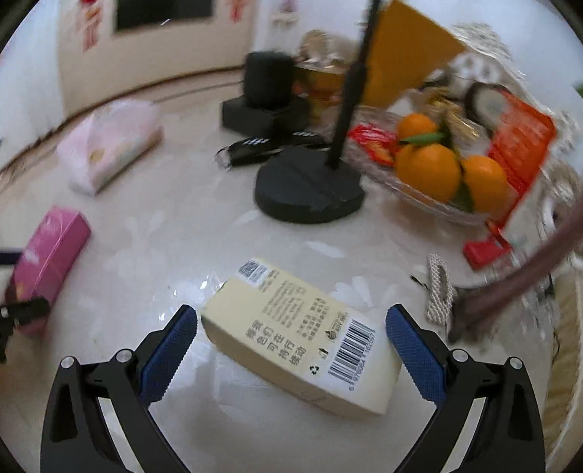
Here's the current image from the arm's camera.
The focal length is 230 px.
[request] Is the spot at pixel (304,304) nearer the camera than the spot at pixel (396,168), or is it the reverse?
[reply] the spot at pixel (304,304)
[request] Is the spot at pixel (98,300) nearer the camera than the cream carton @ (301,333), or is it the reverse?
[reply] the cream carton @ (301,333)
[request] Is the spot at pixel (343,289) nearer the camera than the spot at pixel (113,351), or is it the reverse?
[reply] the spot at pixel (113,351)
[request] Is the spot at pixel (341,361) nearer the camera than the spot at pixel (166,290), or is it the reverse?
[reply] the spot at pixel (341,361)
[request] Please compute the straight-line distance between the spot at pixel (341,361) and the cream carton @ (301,333).
[reply] about 2.4 cm
[request] How far from the spot at pixel (166,290) is the spot at pixel (343,289)?
[reply] about 13.1 cm
[request] Compute the norm of the vector from the spot at pixel (98,300) to the spot at pixel (304,304).
[reply] about 15.5 cm
